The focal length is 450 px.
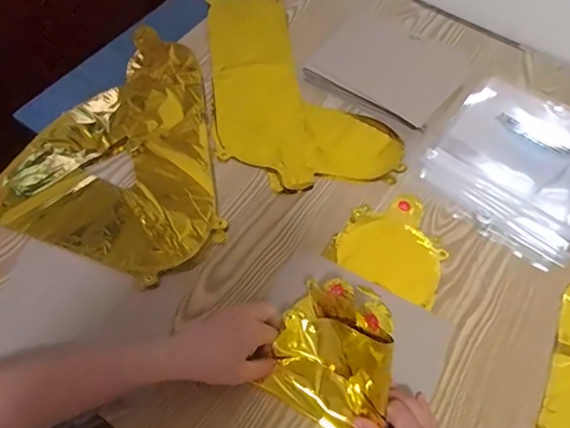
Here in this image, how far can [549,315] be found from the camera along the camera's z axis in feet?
1.75

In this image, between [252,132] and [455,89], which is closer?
[252,132]

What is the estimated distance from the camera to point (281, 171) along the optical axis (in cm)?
59.3

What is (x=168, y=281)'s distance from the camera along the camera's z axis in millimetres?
504

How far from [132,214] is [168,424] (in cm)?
24.2

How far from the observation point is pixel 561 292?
54.7 cm

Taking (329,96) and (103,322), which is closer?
(103,322)

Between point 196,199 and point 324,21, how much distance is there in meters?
0.41

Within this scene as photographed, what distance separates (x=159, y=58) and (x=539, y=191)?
57.4 centimetres

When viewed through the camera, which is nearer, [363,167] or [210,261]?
[210,261]

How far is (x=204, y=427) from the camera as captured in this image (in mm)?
435

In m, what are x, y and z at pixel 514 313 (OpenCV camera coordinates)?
(0.257, 0.112, 0.532)

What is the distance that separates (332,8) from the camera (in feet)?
2.59

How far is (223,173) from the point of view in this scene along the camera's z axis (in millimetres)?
592

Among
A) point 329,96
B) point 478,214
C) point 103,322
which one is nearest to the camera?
point 103,322

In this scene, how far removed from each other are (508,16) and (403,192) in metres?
0.40

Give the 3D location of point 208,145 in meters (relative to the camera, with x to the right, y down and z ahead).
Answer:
(-0.105, -0.093, 0.609)

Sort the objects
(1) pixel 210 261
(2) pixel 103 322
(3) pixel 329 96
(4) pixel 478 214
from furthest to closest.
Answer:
1. (3) pixel 329 96
2. (4) pixel 478 214
3. (1) pixel 210 261
4. (2) pixel 103 322

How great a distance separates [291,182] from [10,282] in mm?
351

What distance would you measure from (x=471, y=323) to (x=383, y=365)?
0.459ft

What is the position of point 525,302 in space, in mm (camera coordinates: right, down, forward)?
(272, 101, 539)

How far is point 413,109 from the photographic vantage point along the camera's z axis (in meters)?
0.67

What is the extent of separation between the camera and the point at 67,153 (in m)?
0.57
